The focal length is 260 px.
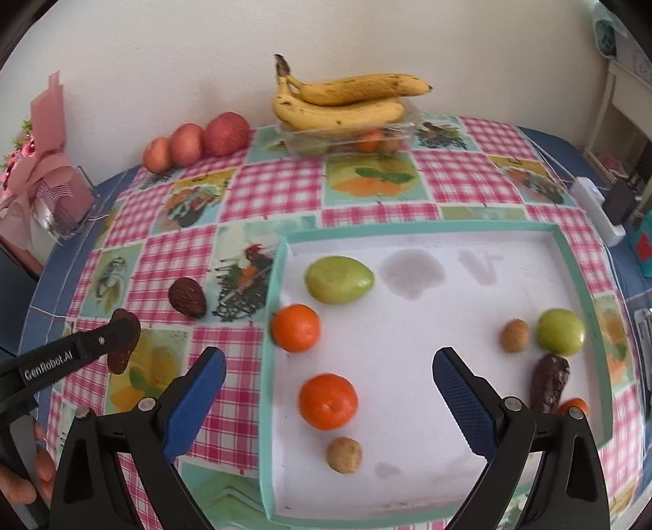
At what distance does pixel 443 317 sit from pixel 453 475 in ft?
0.414

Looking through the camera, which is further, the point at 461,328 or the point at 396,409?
the point at 461,328

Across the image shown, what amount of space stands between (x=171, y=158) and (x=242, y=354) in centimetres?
37.4

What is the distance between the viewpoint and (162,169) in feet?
1.282

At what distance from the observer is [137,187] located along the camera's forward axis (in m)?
0.387

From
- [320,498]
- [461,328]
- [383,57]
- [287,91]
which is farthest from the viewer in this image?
[383,57]

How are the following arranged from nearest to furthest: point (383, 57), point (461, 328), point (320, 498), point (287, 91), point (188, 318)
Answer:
point (320, 498), point (461, 328), point (188, 318), point (287, 91), point (383, 57)

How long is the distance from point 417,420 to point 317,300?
0.117 meters

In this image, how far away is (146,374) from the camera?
0.195 metres

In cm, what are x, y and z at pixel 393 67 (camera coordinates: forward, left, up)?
(32.7, -10.9, 32.8)

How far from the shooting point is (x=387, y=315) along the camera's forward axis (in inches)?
7.83

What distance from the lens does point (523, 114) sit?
34.0cm

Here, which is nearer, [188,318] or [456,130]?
[188,318]

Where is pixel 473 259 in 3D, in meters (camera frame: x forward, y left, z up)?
(0.215, -0.137, 0.006)

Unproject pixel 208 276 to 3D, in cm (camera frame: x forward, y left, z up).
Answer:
(24.9, 12.1, -1.1)

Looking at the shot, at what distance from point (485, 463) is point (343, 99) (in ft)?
1.341

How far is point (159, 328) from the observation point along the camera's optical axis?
22.1 cm

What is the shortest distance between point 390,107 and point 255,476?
0.406 m

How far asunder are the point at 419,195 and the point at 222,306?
0.230 meters

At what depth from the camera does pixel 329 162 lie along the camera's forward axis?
0.319 meters

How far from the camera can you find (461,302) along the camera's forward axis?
0.639 ft

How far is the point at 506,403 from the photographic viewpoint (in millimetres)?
60

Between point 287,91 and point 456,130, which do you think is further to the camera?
point 456,130
